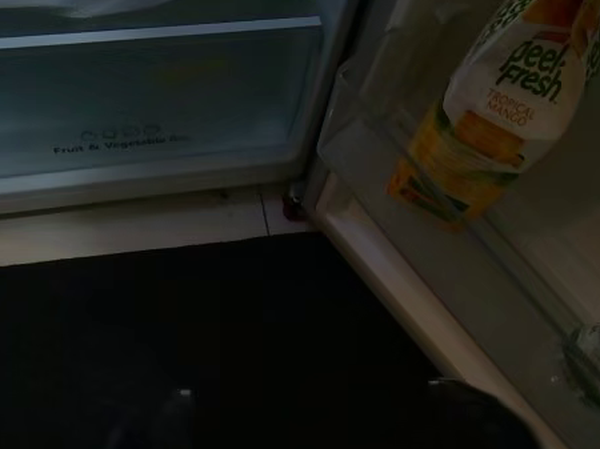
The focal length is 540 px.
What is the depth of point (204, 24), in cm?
48.9
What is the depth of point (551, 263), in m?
0.402
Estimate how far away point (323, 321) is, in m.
0.715
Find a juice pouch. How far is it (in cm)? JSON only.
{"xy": [498, 96], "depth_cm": 28.0}
